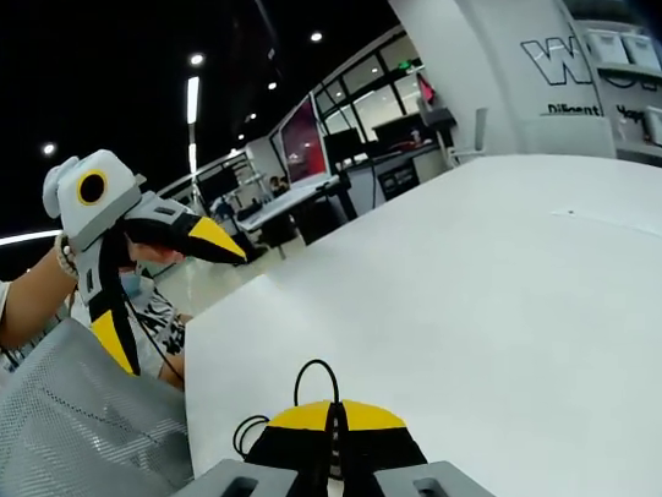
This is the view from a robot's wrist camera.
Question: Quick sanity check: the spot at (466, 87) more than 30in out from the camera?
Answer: Yes

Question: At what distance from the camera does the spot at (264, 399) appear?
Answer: 0.21m

